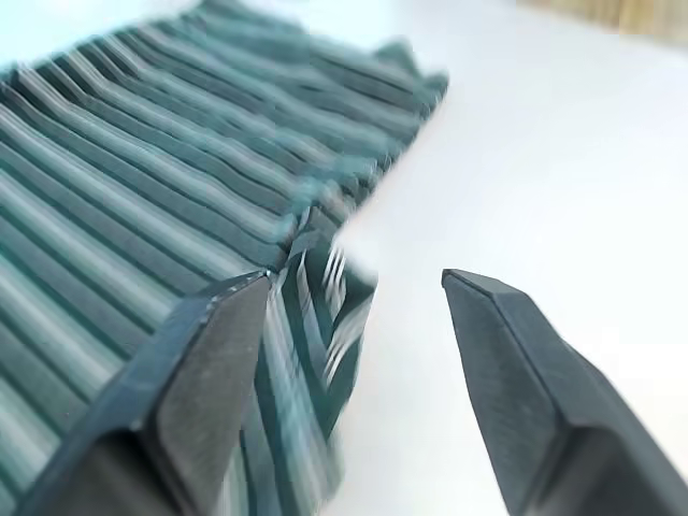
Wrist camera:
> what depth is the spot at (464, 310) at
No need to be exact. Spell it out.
eight centimetres
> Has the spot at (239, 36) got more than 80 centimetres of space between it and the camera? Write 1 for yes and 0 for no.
0
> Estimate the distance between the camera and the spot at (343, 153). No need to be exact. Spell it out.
twenty-six centimetres
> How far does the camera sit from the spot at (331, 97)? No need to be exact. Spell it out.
thirty centimetres
